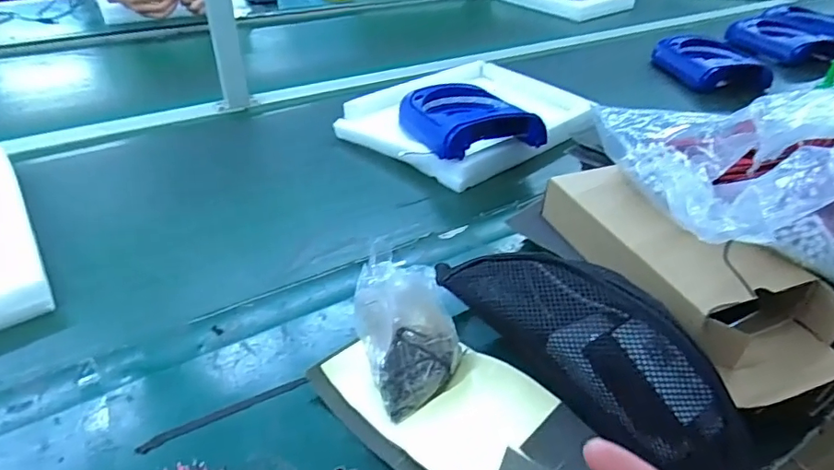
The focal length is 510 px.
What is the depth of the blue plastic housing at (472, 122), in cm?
80.8
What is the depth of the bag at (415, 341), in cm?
45.2
